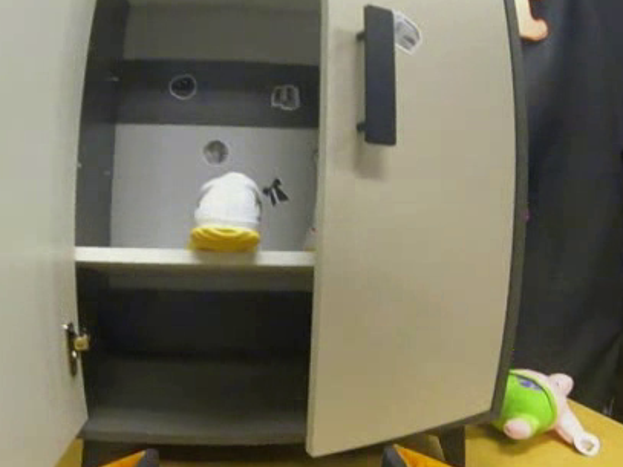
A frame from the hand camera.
Prompt: Camera-to-shoe at pixel (227, 213) range?
A) 47 centimeters
B) 101 centimeters
Response: A

Prompt: What is the depth value of point (545, 352)?
A) 105 centimeters
B) 56 centimeters
Response: A

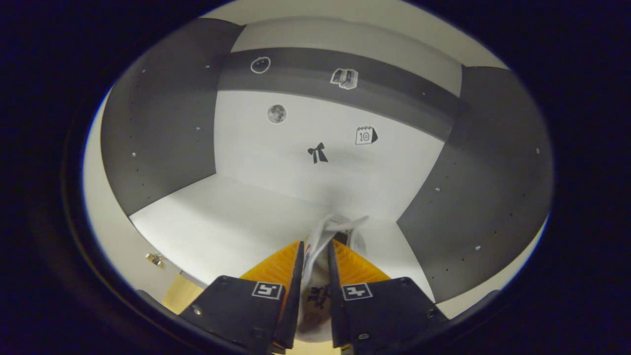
Prompt: Camera-to-point (405, 237) range?
A) 215 centimeters
B) 109 centimeters
C) 55 centimeters
D) 28 centimeters
Response: D

Prompt: What is the depth value of point (406, 205)?
A) 7 centimeters
B) 3 centimeters
C) 32 centimeters
D) 15 centimeters
Response: C

